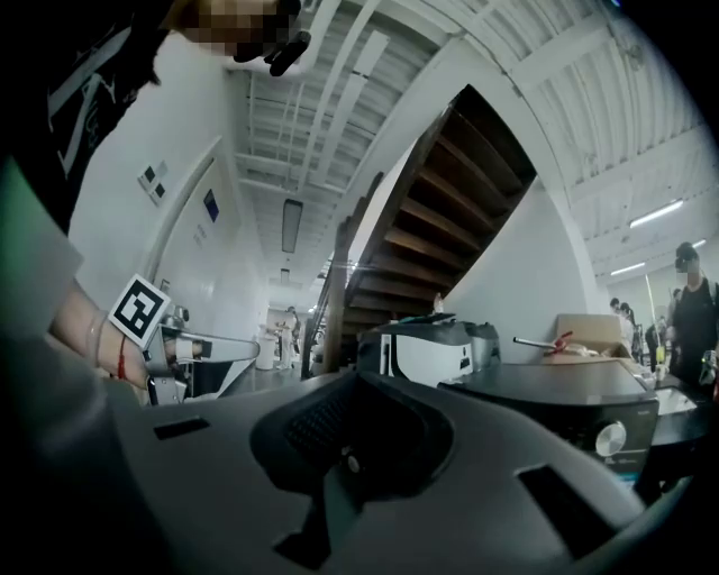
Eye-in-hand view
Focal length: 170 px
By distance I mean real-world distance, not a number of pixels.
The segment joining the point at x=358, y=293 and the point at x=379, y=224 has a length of 0.8m.
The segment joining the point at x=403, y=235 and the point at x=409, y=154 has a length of 0.7m.
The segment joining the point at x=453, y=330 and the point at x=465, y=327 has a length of 0.6m.
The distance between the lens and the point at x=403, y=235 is 1.5m.
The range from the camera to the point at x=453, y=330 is 0.8m.
